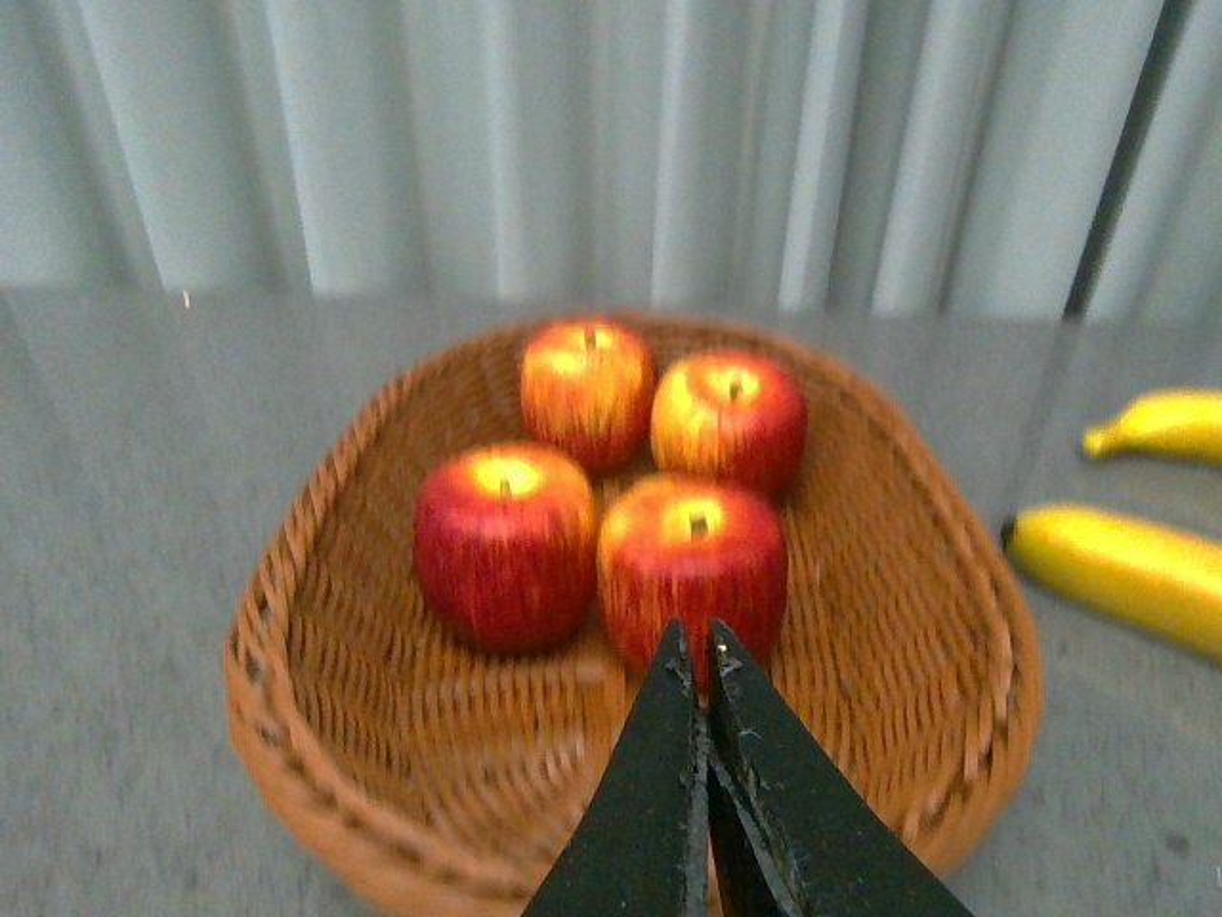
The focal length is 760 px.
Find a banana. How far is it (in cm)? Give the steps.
Position in the image: (1138, 572)
Edges: (1104, 612), (1144, 519)
Size in pixels = sqrt((1144 - 1104)^2 + (612 - 519)^2) = 101 px
True size: about 4.3 cm
Distance = focal length * true size / size in pixels = 760 * 4.3 / 101 = 32.4 cm
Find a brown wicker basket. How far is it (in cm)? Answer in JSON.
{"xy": [434, 765], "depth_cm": 24.0}
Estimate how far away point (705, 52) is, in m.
0.556
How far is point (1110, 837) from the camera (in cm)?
23.6
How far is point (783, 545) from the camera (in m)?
0.260
